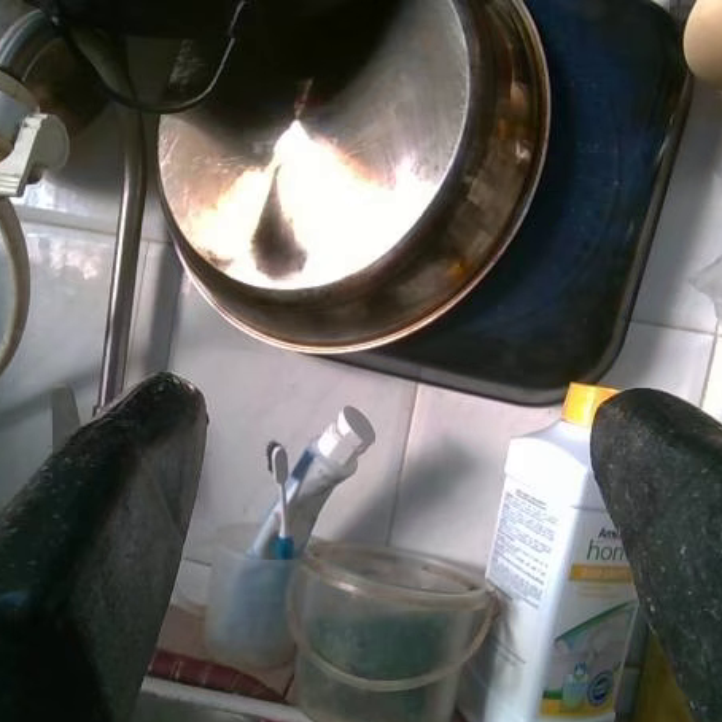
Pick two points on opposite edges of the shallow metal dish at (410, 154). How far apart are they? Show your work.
Actual size ≈ 24.6 cm
Opposite edges: (180, 251), (548, 97)
Size in the image = √((548 - 180)² + (251 - 97)²) = 399 px
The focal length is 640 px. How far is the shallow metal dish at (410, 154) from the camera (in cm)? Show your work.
Depth = focal length × actual size / size in the image = 640 × 24.6 / 399 = 39.5 cm
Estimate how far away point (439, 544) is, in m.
0.463
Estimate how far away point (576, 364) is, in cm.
40.1
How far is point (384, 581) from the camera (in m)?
0.379
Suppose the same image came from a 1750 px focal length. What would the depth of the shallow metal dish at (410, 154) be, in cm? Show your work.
Depth = focal length × actual size / size in the image = 1750 × 24.6 / 399 = 107.9 cm
